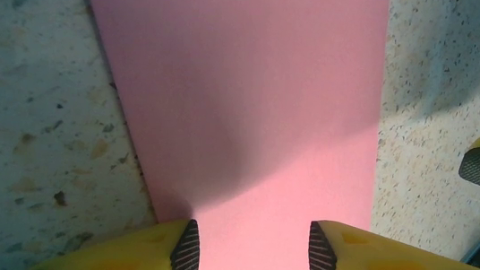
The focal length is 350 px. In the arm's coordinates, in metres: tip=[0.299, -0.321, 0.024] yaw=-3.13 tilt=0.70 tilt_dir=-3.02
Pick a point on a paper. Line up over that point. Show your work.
Paper: pixel (240, 55)
Where the gripper would land: (226, 212)
Offset right in the image ≈ 0.006 m
Offset up in the image ≈ 0.047 m
Image right, in the arm's axes = (cos(yaw), sin(yaw)) = (cos(-3.13), sin(-3.13)) = (-1.000, -0.012)
Image up, in the arm's axes = (-sin(yaw), cos(yaw)) = (0.012, -1.000)
Move = offset right · image right + offset up · image up = 0.006 · (-1.000, -0.012) + 0.047 · (0.012, -1.000) = (-0.005, -0.047) m
New position = tip + move = (0.299, -0.321) + (-0.005, -0.047) = (0.294, -0.368) m
Length of the move = √((-0.005)² + (-0.047)²) = 0.047 m
Already lined up (within 0.02 m)? 0.047 ≥ 0.02, so no
